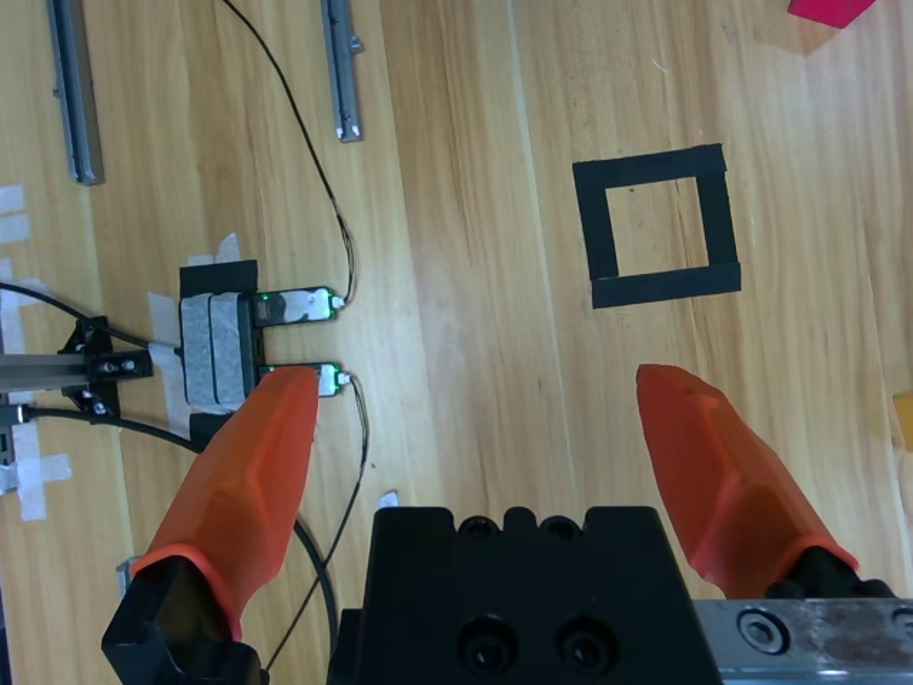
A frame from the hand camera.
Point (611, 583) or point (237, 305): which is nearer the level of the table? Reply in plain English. It's point (237, 305).
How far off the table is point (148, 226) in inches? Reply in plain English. Its height is 0.0 in.
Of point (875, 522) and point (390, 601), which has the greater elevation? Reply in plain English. Point (390, 601) is higher.
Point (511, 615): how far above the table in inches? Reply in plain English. Its height is 12.5 in.
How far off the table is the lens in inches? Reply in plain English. It's 15.2 in up.
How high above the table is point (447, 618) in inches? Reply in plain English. Its height is 12.6 in.
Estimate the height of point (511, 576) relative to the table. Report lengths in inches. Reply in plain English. It's 12.3 in up.
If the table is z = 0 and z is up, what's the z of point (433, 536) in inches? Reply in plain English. It's 12.1 in up.
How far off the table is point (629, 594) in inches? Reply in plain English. Its height is 12.4 in.
